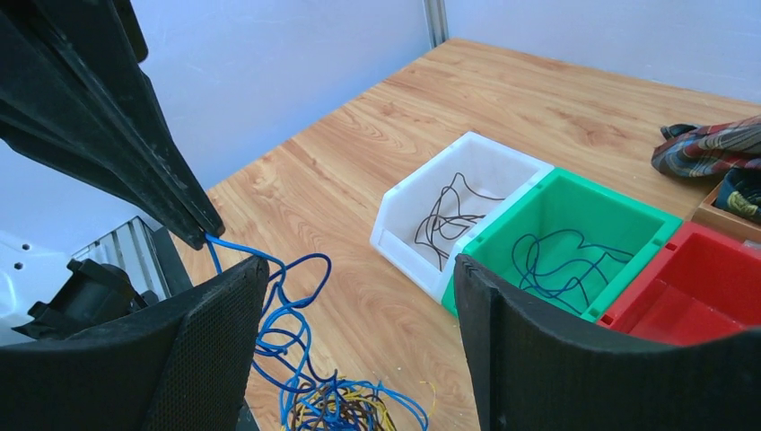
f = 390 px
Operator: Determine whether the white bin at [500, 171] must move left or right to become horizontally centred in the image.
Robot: left
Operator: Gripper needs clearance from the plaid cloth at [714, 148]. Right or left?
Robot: left
